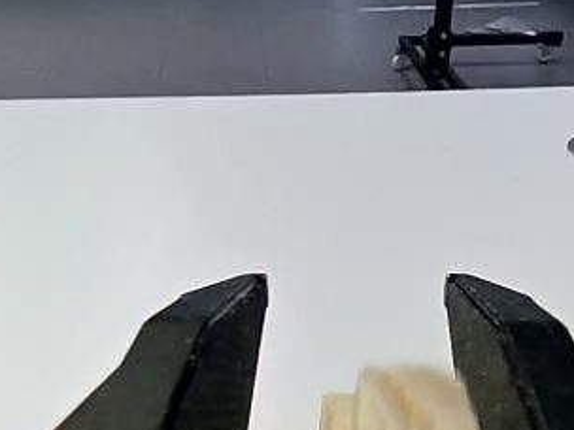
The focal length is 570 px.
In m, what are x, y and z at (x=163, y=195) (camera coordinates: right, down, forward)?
(-0.074, -0.012, 0.366)

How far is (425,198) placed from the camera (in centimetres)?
34.9

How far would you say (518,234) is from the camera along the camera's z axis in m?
0.312

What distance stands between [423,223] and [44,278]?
0.201 meters

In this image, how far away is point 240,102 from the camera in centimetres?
48.1

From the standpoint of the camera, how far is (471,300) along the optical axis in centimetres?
7.9

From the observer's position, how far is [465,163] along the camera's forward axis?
1.263ft

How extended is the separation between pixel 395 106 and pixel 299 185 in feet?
0.488

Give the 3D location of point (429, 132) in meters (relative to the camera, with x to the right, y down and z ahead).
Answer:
(0.108, -0.062, 0.427)

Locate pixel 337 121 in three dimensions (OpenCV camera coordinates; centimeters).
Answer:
(3.9, -7.2, 44.7)

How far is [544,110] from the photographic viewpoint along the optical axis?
0.457 metres

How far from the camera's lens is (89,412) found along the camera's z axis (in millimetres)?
64

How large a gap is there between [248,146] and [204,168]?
42mm

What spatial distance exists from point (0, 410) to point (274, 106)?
30.7 cm

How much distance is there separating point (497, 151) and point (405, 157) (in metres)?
0.068

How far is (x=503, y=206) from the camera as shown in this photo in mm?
337

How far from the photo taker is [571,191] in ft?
1.142

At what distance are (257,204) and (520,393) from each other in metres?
0.295
